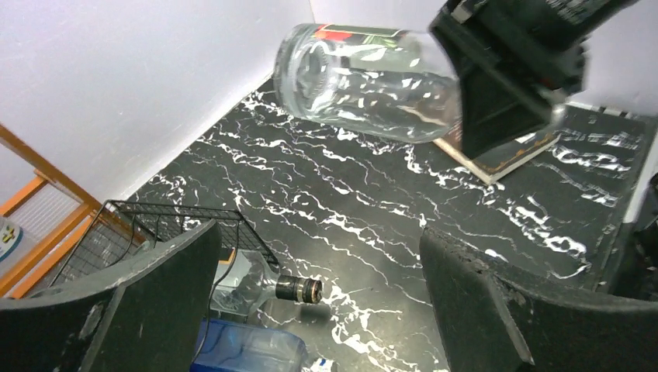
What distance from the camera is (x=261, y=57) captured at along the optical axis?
0.808 meters

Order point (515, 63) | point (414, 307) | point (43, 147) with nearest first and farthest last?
point (515, 63) → point (414, 307) → point (43, 147)

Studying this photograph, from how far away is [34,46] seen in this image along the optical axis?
0.495m

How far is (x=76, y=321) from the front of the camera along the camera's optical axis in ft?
0.208

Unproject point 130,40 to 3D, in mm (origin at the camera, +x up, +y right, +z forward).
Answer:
(262, -338, 585)

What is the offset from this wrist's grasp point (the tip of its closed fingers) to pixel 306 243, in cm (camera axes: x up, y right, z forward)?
(-6.5, -2.3, 36.1)

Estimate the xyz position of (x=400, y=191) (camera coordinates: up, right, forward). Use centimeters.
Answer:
(-0.3, 12.3, 53.3)

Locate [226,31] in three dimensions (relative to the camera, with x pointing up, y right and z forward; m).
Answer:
(0.339, -0.205, 0.715)

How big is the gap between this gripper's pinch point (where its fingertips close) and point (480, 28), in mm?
167

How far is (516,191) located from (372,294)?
0.854ft

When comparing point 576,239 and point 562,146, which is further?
point 562,146

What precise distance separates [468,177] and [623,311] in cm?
50.8

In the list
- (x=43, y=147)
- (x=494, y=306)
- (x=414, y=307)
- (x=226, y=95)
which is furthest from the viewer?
(x=226, y=95)

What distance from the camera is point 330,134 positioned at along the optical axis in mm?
647

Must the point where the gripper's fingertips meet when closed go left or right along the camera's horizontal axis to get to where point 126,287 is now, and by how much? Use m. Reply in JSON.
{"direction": "left", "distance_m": 0.045}

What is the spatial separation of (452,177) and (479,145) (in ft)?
0.886

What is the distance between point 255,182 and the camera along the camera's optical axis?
24.05 inches

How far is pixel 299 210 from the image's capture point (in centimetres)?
55.1

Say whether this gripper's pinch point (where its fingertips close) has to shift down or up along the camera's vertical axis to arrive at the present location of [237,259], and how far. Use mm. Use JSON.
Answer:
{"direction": "down", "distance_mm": 71}

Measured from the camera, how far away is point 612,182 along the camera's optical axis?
0.466 m

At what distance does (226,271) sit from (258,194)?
204mm

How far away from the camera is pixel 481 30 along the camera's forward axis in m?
0.209

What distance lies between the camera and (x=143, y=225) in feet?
1.627

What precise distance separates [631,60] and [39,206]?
90.4 cm

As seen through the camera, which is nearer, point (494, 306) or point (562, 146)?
point (494, 306)

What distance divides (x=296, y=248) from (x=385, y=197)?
160mm

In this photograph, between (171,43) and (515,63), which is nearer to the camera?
(515,63)
